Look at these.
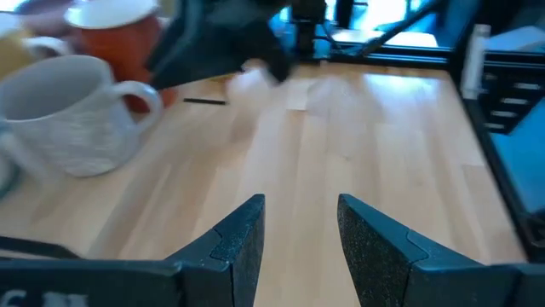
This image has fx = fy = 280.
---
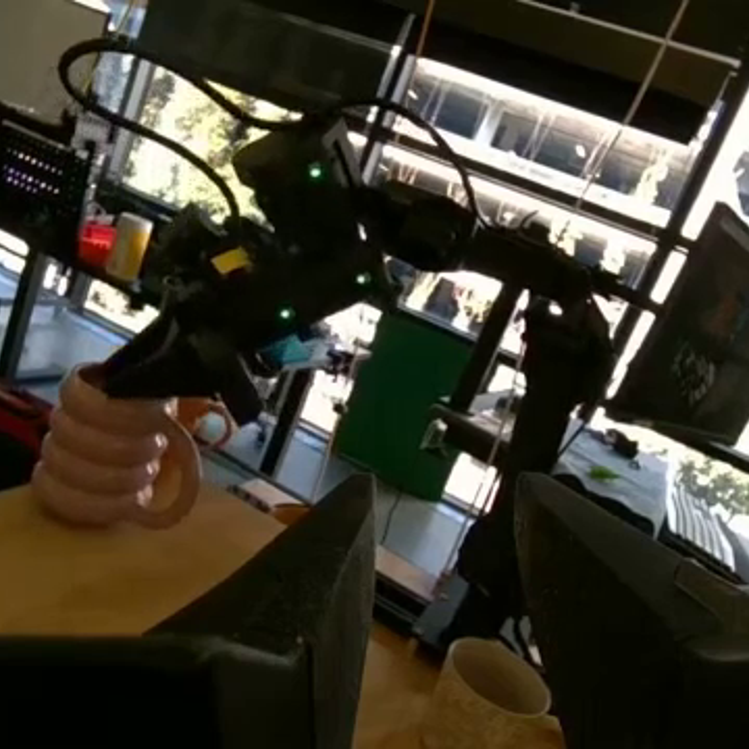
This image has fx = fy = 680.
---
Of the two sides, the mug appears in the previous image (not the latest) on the left.
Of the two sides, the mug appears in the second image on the left.
